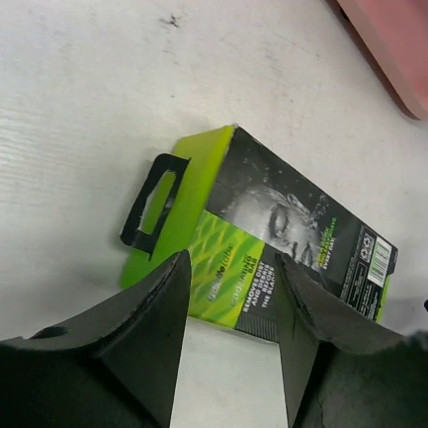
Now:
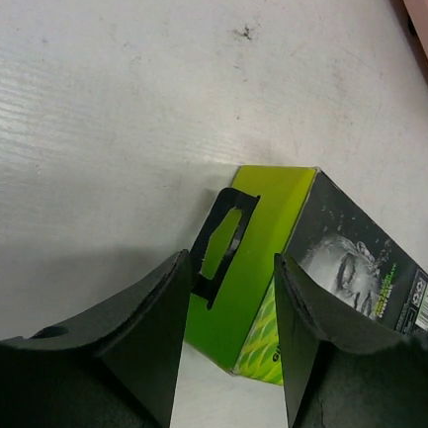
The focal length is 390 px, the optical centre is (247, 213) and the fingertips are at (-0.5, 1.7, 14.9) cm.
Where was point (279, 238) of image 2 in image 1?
[203, 189]
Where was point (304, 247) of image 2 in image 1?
[229, 195]
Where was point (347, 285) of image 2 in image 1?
[281, 234]
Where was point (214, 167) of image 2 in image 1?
[153, 140]
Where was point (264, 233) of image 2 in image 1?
[192, 187]
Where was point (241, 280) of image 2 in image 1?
[175, 231]
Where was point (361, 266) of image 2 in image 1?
[295, 217]
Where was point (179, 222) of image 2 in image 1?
[121, 189]
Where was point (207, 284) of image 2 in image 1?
[146, 238]
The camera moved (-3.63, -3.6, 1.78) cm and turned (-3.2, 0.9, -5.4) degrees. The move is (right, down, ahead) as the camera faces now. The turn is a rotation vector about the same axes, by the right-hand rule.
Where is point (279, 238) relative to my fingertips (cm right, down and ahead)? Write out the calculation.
In image 1: (203, 189)
Lens distortion: small
With the camera's turn undone = (203, 189) rotated by (3.2, -0.9, 5.4) degrees = (200, 163)
Shift in x = 200 - 279 = -79 px
Pixels from centre = 200 - 247 = -47 px
Depth = (focal length * move right - pixels from centre * move ahead) / shift = (390 * (-3.63) - (-47) * 1.78) / (-79) = (-1415.7 - (-83.66)) / (-79) = -1332.04 / (-79) = 16.9 cm
Right of the camera = (x - centre x) * depth / focal length = (279 - 247) * 16.9 / 390 = 1.4 cm
Down from the camera = (y - centre y) * depth / focal length = (238 - 213) * 16.9 / 390 = 1.1 cm
From the fingertips = (right, down, depth) - fingertips = (1.4, 1.1, 16.9) - (-0.5, 1.7, 14.9) = (1.9, -0.6, 2.0) cm
Between the fingers? no
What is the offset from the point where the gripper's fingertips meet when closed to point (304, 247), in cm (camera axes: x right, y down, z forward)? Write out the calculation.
In image 1: (229, 195)
Lens distortion: small
With the camera's turn undone = (229, 195) rotated by (3.2, -0.9, 5.4) degrees = (226, 171)
Shift in x = 226 - 304 = -78 px
Pixels from centre = 226 - 247 = -21 px
Depth = (focal length * move right - pixels from centre * move ahead) / shift = (390 * (-3.63) - (-21) * 1.78) / (-78) = (-1415.7 - (-37.38)) / (-78) = -1378.32 / (-78) = 17.7 cm
Right of the camera = (x - centre x) * depth / focal length = (304 - 247) * 17.7 / 390 = 2.6 cm
Down from the camera = (y - centre y) * depth / focal length = (247 - 213) * 17.7 / 390 = 1.5 cm
From the fingertips = (right, down, depth) - fingertips = (2.6, 1.5, 17.7) - (-0.5, 1.7, 14.9) = (3.1, -0.2, 2.8) cm
Between the fingers? no
